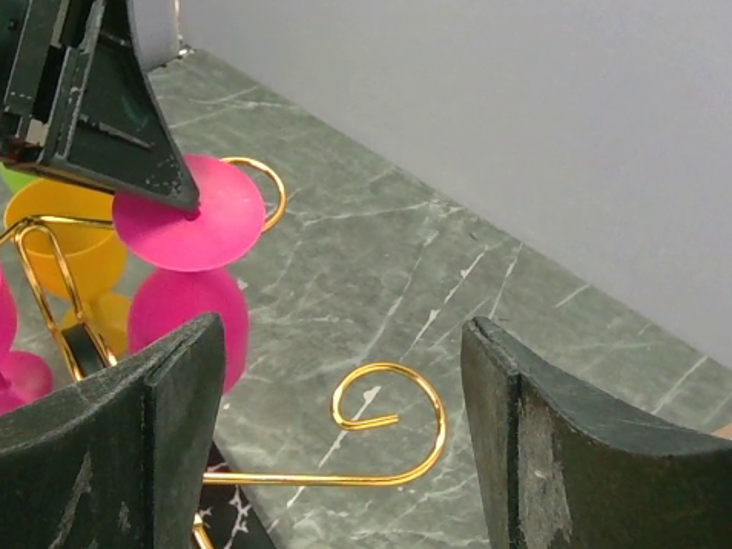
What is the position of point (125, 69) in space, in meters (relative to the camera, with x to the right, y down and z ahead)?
(-0.108, -0.092, 0.266)

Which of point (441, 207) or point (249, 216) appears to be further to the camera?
point (441, 207)

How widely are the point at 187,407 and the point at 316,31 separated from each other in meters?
0.677

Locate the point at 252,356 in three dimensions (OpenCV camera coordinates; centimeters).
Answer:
(-11.1, 8.0, 59.2)

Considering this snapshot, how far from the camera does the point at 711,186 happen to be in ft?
1.831

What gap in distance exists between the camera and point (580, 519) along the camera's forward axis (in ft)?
0.221

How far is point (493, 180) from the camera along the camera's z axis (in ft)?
2.319

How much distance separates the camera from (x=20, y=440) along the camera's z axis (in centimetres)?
7.4

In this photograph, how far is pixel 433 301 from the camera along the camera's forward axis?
666 mm

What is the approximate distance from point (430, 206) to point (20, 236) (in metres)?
0.463

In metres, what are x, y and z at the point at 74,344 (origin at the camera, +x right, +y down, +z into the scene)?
(-0.258, 0.062, 0.535)

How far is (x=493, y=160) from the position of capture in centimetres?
68.8

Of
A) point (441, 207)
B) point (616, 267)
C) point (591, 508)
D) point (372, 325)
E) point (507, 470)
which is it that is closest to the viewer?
point (591, 508)

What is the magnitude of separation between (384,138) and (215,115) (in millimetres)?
223

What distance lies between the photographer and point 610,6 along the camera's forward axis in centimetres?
50.8

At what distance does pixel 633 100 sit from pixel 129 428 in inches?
22.38

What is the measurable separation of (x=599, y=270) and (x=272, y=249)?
1.241ft

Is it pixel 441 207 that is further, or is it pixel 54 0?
pixel 441 207

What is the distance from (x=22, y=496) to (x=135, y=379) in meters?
0.036

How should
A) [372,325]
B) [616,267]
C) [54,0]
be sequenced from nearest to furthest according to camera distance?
[54,0] → [372,325] → [616,267]

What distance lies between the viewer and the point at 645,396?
2.099ft

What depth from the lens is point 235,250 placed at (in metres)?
0.303

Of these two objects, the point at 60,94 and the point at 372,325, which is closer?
the point at 60,94
